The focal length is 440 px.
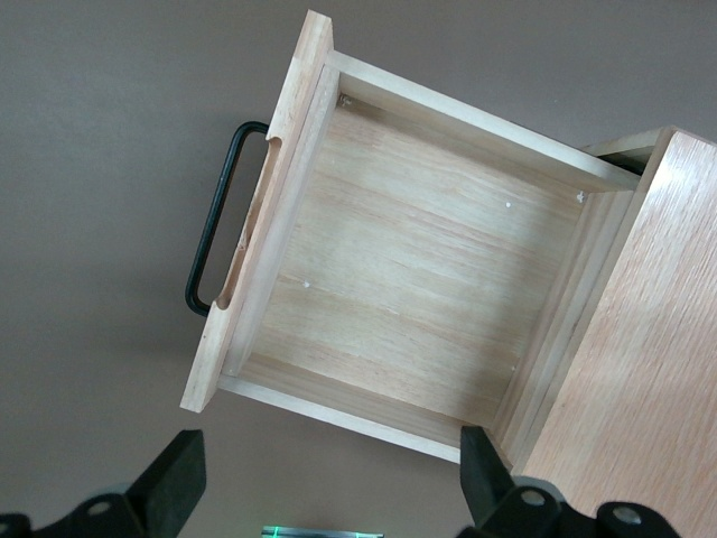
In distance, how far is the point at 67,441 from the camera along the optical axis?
0.656 metres

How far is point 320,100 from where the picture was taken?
0.341 m

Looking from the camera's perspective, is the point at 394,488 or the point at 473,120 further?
the point at 394,488

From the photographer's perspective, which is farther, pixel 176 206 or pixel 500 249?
pixel 176 206

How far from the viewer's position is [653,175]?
1.036 feet

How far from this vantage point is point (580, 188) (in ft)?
1.363

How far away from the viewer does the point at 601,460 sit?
0.352 meters

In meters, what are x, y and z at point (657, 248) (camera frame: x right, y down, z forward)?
(0.220, -0.020, 0.322)

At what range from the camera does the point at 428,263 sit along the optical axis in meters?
0.433

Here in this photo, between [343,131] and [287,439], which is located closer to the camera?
[343,131]

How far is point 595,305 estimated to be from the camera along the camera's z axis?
32.0 centimetres

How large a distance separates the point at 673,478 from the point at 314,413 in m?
0.304

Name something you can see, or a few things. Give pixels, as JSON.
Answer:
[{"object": "handle", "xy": [212, 216]}]

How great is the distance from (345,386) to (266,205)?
0.204 metres

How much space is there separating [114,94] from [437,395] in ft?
1.859

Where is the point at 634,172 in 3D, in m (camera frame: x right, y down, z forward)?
(0.239, -0.091, 0.378)

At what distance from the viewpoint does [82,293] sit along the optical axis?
0.621 meters

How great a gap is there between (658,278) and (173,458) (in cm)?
34.8
